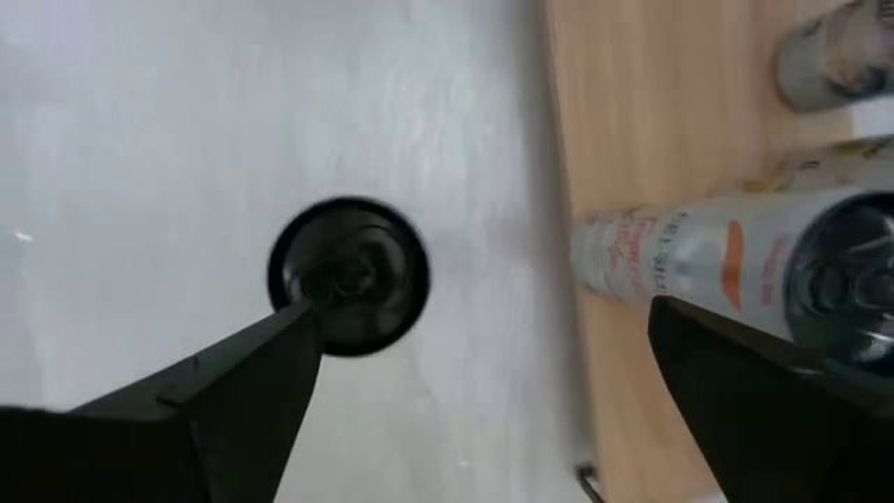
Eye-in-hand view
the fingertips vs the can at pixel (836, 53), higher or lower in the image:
lower
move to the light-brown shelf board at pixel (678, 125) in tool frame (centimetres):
right by 13.2, then up by 3.0, then forward by 19.0
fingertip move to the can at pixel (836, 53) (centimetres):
right by 20.2, then up by 7.0, then forward by 17.2
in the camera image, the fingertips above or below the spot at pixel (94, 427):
above
